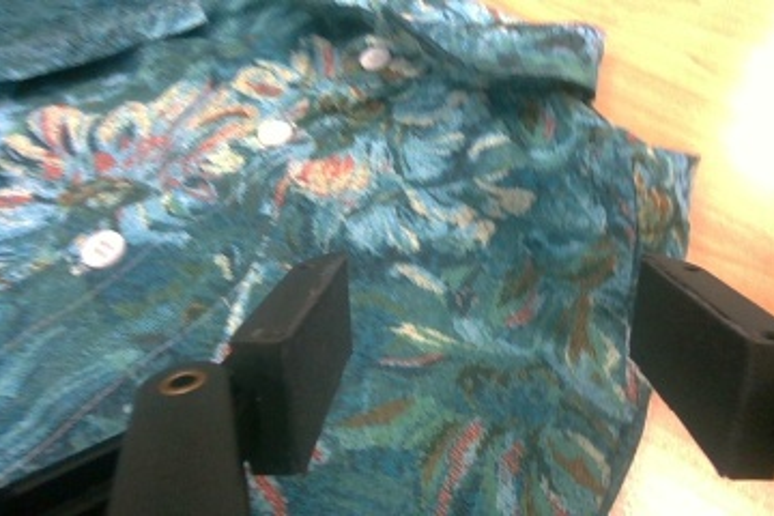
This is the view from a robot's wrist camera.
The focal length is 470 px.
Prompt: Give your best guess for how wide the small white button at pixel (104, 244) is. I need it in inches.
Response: 0.6 in

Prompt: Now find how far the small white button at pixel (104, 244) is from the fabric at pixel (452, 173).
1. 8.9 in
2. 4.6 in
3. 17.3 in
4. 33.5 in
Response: 2

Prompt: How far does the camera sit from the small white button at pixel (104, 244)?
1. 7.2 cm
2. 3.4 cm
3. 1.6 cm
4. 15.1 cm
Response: 4

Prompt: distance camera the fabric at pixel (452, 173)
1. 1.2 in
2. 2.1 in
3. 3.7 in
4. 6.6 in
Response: 4

